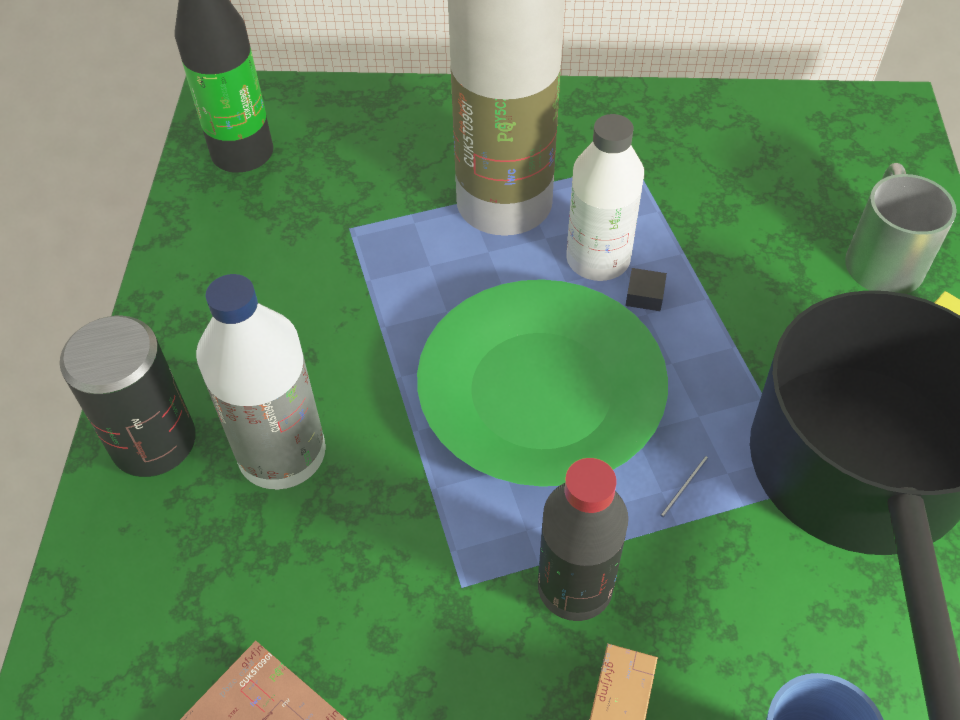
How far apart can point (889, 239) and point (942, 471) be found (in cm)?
19.0

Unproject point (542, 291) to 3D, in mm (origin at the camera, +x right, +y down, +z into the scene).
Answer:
(52, -57, 876)

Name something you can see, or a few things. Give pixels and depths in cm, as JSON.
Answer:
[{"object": "bottle", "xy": [260, 386], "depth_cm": 68.5}]

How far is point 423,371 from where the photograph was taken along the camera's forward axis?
827mm

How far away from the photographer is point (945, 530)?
0.746 metres

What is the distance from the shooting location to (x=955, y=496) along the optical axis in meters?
0.683

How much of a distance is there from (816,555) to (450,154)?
495mm

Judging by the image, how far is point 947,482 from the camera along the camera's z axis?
30.84 inches

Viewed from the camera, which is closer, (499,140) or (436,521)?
(436,521)

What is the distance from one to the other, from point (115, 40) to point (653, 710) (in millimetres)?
2100

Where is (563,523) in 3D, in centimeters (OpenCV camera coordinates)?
(5.1, 9.9, 63.9)

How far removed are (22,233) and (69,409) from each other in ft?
1.436

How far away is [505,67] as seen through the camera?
31.00 inches

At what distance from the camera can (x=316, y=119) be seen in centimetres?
103.1

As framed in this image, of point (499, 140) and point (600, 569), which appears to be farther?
point (499, 140)

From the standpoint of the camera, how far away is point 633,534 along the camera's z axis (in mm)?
767

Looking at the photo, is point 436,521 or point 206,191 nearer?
point 436,521

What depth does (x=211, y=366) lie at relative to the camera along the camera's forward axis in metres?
0.683
